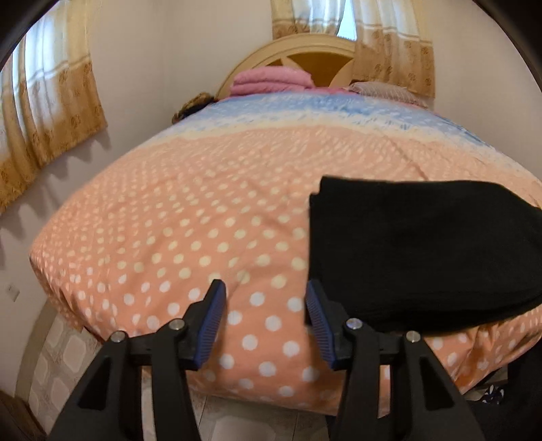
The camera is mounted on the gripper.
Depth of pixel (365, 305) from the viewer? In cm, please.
10.4 centimeters
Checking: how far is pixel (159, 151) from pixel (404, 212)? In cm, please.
45.4 centimeters
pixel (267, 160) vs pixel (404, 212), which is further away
Pixel (267, 160)
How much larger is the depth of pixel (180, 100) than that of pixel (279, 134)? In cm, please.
131.0 centimeters
